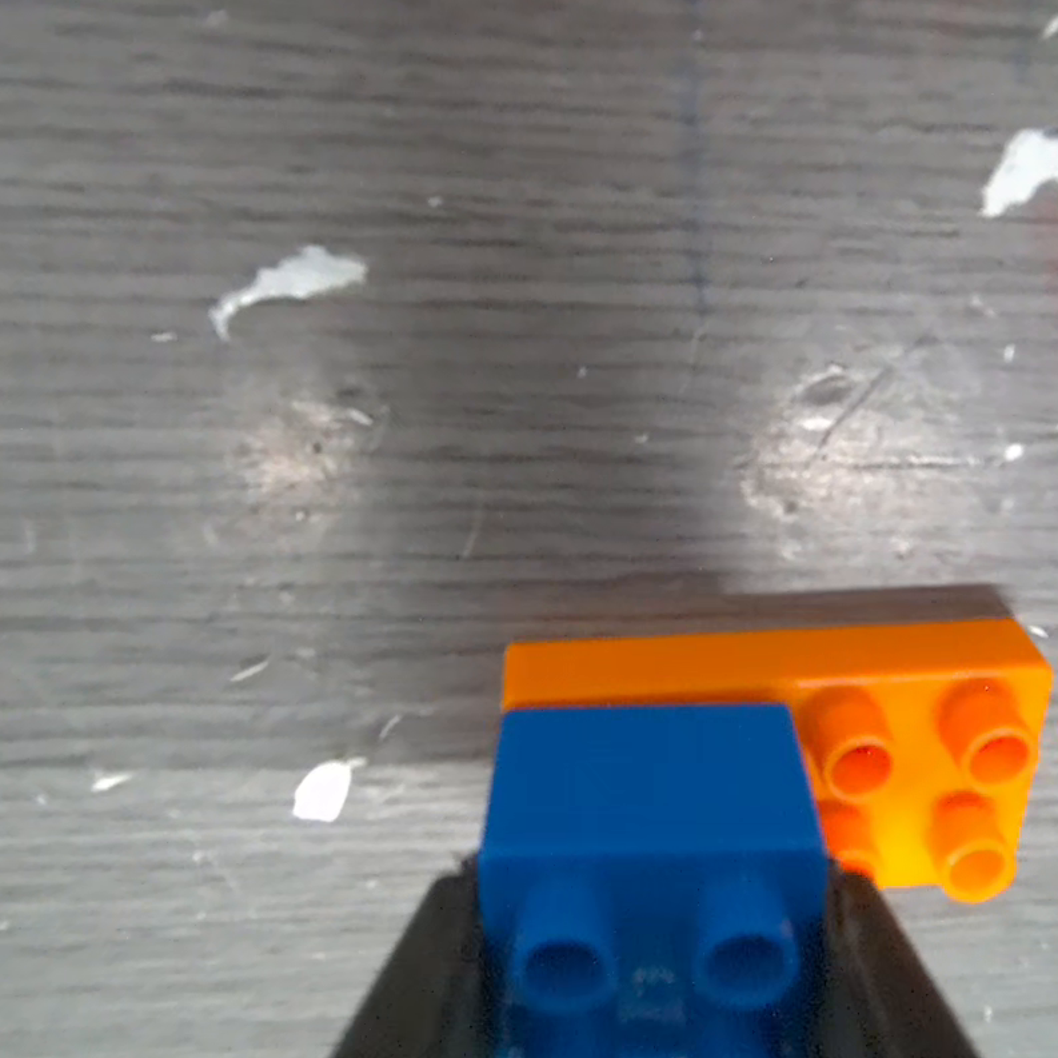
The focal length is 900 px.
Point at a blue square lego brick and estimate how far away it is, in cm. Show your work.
Position in the image: (651, 857)
Endpoints: (482, 924), (821, 914)
Span in the image = sqrt((821 - 482)^2 + (924 - 914)^2) = 339 px
Physical span ≈ 2.9 cm
Distance from the camera = focal length * physical span / span in the image = 900 * 2.9 / 339 = 7.7 cm
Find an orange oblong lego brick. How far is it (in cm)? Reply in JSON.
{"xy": [918, 706], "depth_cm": 9.6}
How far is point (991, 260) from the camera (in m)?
0.09
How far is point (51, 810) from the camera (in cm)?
10.6
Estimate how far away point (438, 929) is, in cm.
8.3
